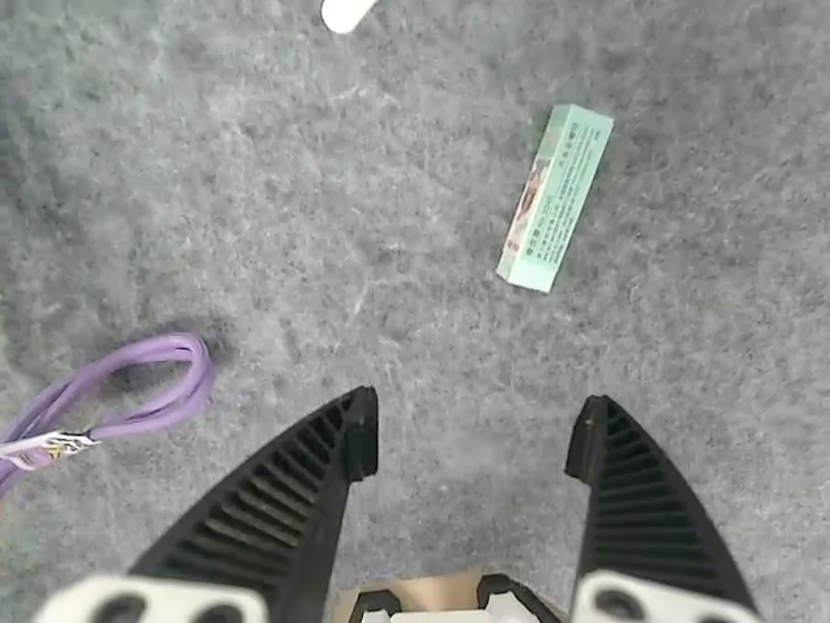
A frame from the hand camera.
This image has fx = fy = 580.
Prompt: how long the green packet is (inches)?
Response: 2.4 inches

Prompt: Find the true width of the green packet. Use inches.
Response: 0.8 inches

